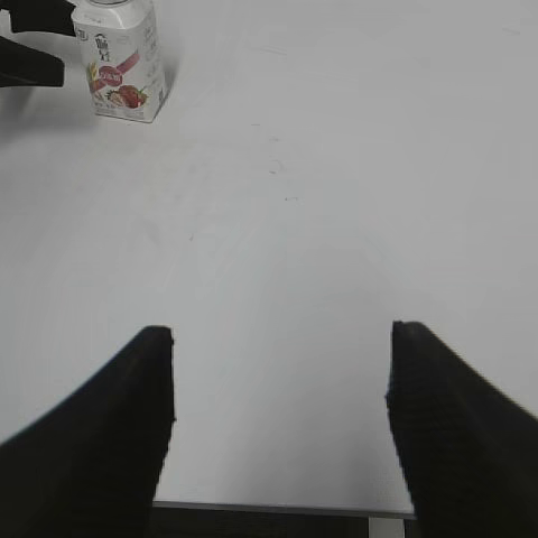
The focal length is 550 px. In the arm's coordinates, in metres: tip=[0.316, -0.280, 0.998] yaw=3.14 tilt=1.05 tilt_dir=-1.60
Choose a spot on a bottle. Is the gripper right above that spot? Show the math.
Bottle: at (127, 62)
Spot straight below the gripper: below the picture
Error right in the picture ≈ -0.112 m
Error up in the picture ≈ 0.337 m
Picture right, in the arm's axes = (cos(yaw), sin(yaw)) = (cos(3.14), sin(3.14)) = (-1.000, 0.002)
Picture up, in the arm's axes = (-sin(yaw), cos(yaw)) = (-0.002, -1.000)
Move = error right * picture right + error up * picture up = -0.112 * (-1.000, 0.002) + 0.337 * (-0.002, -1.000) = (0.111, -0.337) m
New position = tip + move = (0.316, -0.280) + (0.111, -0.337) = (0.427, -0.617) m
Length of the move = sqrt(0.111^2 + (-0.337)^2) = 0.355 m
Lined up (within 0.02 m)? 0.355 >= 0.02, so no
